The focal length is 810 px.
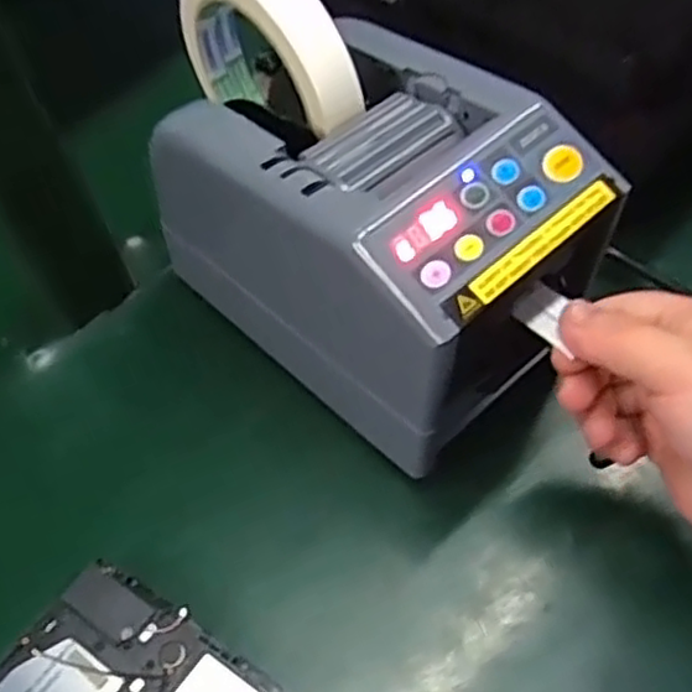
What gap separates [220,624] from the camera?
34.5 cm

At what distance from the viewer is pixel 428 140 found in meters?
0.329

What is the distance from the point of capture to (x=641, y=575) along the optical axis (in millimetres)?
340

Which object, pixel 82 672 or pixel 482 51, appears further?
pixel 482 51

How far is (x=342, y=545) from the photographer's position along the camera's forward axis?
0.369 meters

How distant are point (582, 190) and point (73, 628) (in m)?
0.264

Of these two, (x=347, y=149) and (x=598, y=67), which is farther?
(x=598, y=67)

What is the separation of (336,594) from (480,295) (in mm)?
157

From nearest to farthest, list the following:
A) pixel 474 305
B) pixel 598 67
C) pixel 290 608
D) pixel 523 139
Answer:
1. pixel 474 305
2. pixel 523 139
3. pixel 290 608
4. pixel 598 67

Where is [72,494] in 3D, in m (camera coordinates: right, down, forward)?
(-0.135, 0.074, 0.401)

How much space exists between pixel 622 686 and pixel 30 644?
240 millimetres

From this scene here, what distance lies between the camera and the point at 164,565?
367 millimetres

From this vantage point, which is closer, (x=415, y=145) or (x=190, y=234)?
(x=415, y=145)

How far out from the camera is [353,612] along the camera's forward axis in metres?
0.348

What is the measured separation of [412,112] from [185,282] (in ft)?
0.557

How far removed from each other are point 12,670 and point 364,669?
0.464ft

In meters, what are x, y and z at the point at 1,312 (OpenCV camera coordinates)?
(-0.185, -0.017, 0.448)

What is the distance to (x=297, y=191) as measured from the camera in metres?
0.303

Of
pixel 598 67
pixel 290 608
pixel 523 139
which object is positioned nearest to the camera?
pixel 523 139

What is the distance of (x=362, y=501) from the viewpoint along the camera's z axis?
1.244 ft

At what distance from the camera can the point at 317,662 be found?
33.2 centimetres

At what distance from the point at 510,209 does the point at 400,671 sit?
0.193m

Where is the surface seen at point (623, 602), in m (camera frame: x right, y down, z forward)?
(0.119, 0.110, 0.331)
